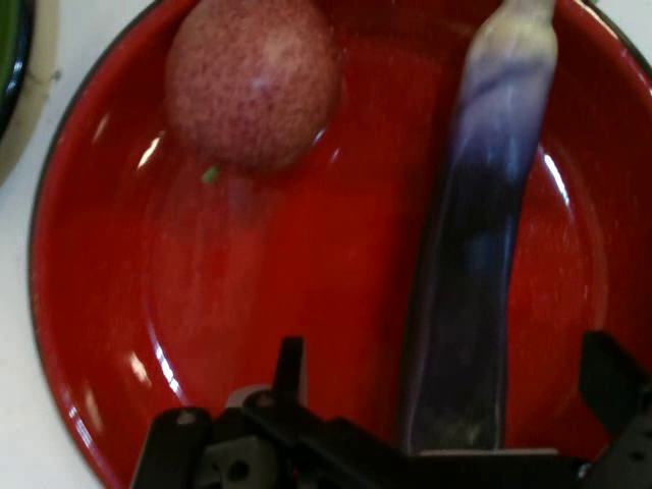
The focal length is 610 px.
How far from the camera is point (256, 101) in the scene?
19.9cm

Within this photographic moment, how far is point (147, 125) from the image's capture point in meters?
0.251

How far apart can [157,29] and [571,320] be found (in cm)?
19.2

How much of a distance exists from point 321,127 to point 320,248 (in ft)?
0.192

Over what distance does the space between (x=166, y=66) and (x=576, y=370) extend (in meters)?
0.193

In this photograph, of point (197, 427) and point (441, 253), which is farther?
point (441, 253)

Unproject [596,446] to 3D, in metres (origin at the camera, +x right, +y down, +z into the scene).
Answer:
(0.106, 0.080, 0.246)

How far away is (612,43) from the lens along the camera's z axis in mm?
212

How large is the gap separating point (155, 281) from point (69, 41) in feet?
0.353

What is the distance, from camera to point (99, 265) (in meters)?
0.257

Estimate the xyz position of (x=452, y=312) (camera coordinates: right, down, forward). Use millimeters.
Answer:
(45, 24, 219)

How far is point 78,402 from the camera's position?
0.245 metres

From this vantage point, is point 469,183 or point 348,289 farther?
point 348,289

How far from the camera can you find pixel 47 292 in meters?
0.245

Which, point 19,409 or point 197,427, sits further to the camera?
point 19,409

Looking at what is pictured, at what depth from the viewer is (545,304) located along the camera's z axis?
0.812ft

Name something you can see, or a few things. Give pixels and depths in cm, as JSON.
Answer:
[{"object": "rough-skinned reddish ball-shaped fruit", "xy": [253, 79], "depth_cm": 19.7}]

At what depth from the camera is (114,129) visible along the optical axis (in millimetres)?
243
